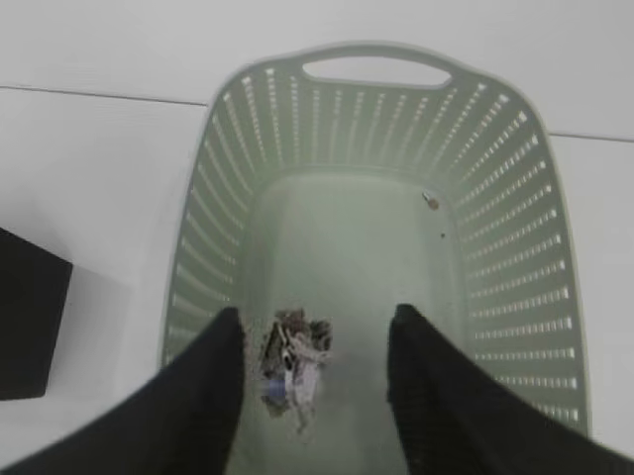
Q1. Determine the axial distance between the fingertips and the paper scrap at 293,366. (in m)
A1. approx. 0.107 m

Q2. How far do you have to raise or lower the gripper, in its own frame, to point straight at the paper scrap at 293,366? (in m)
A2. 0.108 m down

